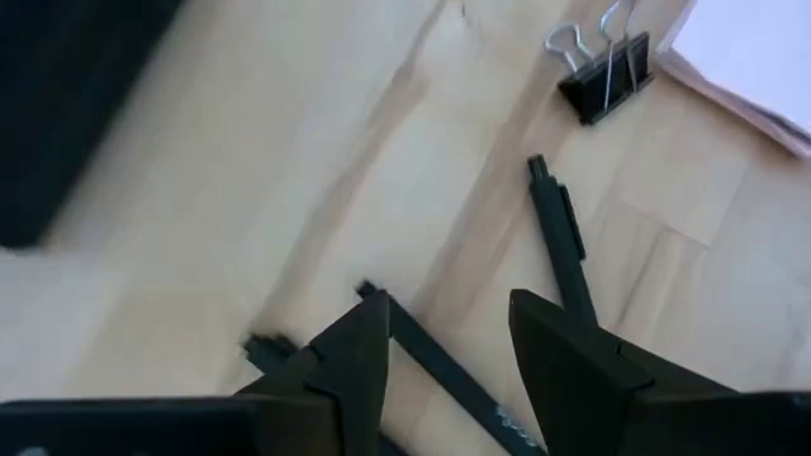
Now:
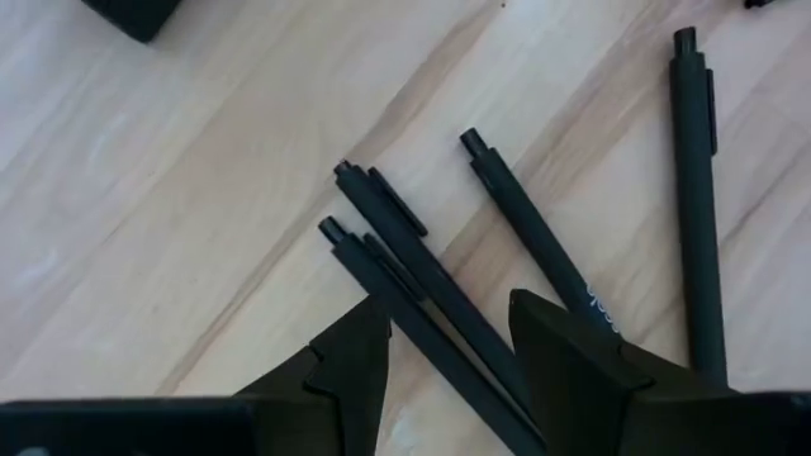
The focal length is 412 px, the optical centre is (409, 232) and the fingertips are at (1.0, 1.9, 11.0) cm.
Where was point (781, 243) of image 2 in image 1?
[658, 326]
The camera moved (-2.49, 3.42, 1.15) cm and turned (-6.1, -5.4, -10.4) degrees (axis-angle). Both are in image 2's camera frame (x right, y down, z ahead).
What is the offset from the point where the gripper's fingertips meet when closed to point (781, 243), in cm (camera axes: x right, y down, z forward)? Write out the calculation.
Match in image 1: (658, 326)
Lens distortion: small
Without the rotation = (658, 326) rotated by (6.1, 5.4, 10.4) degrees = (689, 334)
Shift in x = 689 − 781 = -92 px
Pixels from centre = 689 − 409 = 280 px
Depth = (focal length × move right − pixels from centre × move ahead) / shift = (412 × (-2.49) − 280 × 1.15) / (-92) = (-1025.88 − 322) / (-92) = -1347.88 / (-92) = 14.7 cm
Right of the camera ≈ 13.5 cm
Down from the camera ≈ 0.4 cm
Offset = (right, down, depth) − fingertips = (13.5, 0.4, 14.7) − (1.0, 1.9, 11.0) = (12.5, -1.5, 3.7) cm
If I closed now, would that point be between the fingertips? no
